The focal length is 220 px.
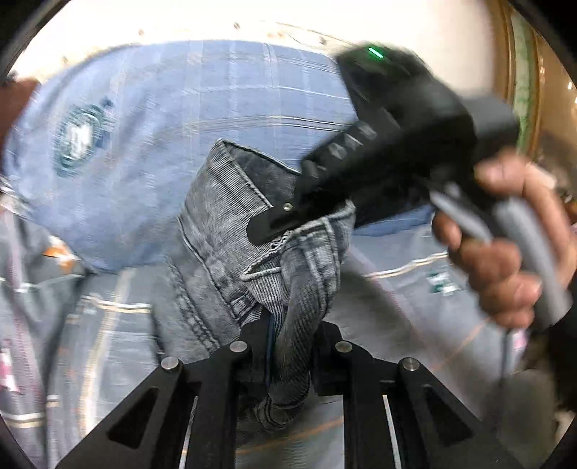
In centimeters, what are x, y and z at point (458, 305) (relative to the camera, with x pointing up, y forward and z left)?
(-12.1, 33.7, -34.9)

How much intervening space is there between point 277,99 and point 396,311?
467mm

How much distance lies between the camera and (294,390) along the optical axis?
0.085m

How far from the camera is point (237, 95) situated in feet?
1.174

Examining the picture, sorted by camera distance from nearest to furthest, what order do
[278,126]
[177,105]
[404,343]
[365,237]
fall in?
1. [404,343]
2. [177,105]
3. [278,126]
4. [365,237]

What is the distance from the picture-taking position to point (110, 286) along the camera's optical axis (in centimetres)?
30.1

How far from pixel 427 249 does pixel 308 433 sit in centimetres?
51.1

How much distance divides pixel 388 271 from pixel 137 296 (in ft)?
1.518

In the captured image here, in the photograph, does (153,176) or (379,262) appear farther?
(379,262)

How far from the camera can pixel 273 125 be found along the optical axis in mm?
404

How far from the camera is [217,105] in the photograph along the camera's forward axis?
13.74 inches

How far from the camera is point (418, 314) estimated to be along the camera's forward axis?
319 millimetres

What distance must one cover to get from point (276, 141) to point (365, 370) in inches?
17.26

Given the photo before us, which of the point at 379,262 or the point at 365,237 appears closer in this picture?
the point at 379,262

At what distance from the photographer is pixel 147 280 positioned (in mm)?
334

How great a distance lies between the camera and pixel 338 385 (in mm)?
65

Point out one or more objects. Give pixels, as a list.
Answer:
- grey denim pants [230, 231]

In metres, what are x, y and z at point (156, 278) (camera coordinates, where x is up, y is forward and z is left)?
(-0.058, 0.338, 0.230)
